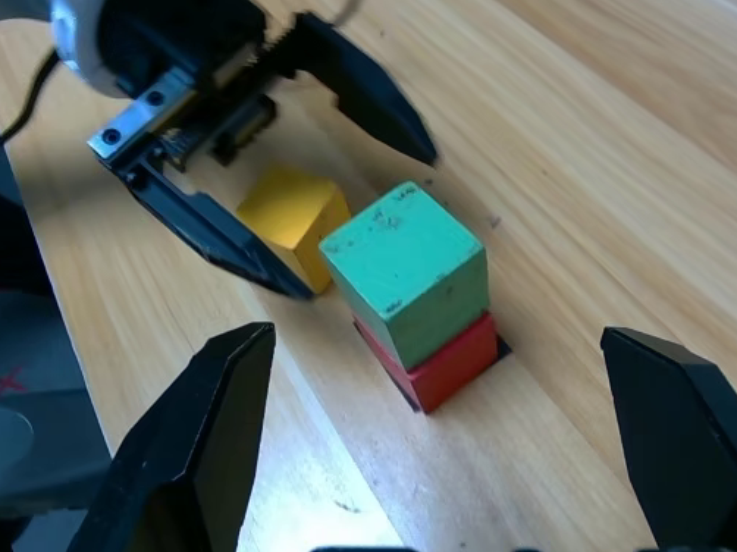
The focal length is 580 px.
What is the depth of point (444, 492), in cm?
22.2
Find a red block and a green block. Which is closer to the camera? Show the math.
Red block: at (472, 353), depth ≈ 22.6 cm
Green block: at (408, 269), depth ≈ 18.2 cm
Depths: 18.2 < 22.6
Closer to the camera: green block
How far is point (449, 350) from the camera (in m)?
0.212
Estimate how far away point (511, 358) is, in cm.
24.5
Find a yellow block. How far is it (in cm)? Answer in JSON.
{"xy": [295, 207], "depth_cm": 26.0}
